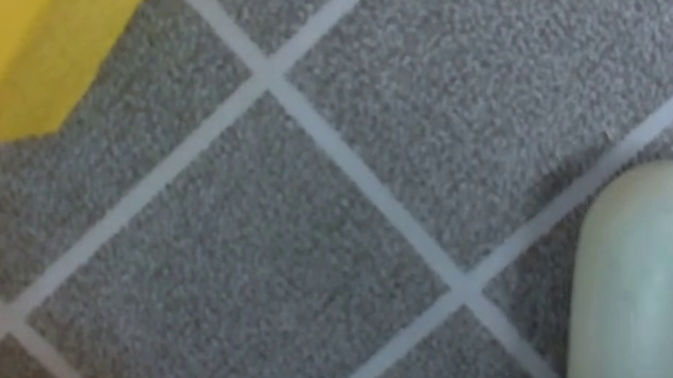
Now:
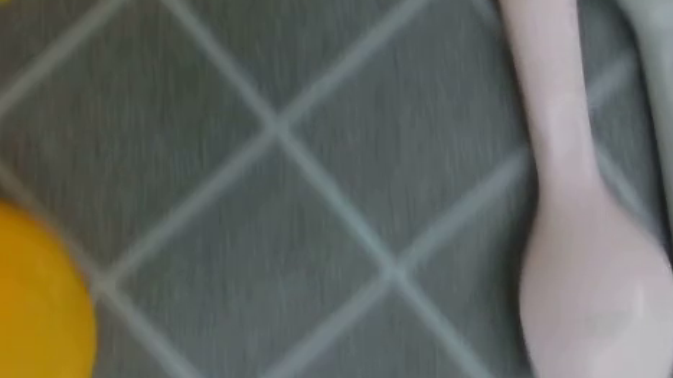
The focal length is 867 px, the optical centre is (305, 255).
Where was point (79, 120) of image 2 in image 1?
[171, 290]
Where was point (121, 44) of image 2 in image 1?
[230, 177]
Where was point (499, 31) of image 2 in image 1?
out of view
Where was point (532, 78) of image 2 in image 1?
out of view
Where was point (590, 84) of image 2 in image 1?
out of view
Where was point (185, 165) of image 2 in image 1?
[325, 347]
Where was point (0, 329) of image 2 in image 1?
out of view
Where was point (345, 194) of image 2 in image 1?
out of view
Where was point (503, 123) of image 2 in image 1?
out of view
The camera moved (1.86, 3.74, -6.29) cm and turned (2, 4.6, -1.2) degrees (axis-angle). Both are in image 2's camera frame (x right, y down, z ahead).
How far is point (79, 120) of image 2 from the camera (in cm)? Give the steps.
In image 1: (171, 290)
Lens distortion: small
With the camera's turn undone = (171, 290) rotated by (-2, -4.6, 1.2) degrees = (97, 318)
Parallax in y = 318 - 120 = 198 px
Pixels from centre = 318 - 255 = 63 px
Depth = (focal length · move down - pixels from centre · move ahead) / parallax = (867 · 3.74 - 63 · (-6.29)) / 198 = (3242.58 - (-396.27)) / 198 = 3638.85 / 198 = 18.4 cm
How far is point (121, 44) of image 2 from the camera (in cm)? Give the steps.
In image 1: (230, 177)
Lens distortion: small
With the camera's turn undone = (230, 177) rotated by (-2, -4.6, 1.2) degrees = (161, 205)
Parallax in y = 205 - 44 = 161 px
Pixels from centre = 205 - 255 = -50 px
Depth = (focal length · move down - pixels from centre · move ahead) / parallax = (867 · 3.74 - (-50) · (-6.29)) / 161 = (3242.58 - 314.5) / 161 = 2928.08 / 161 = 18.2 cm
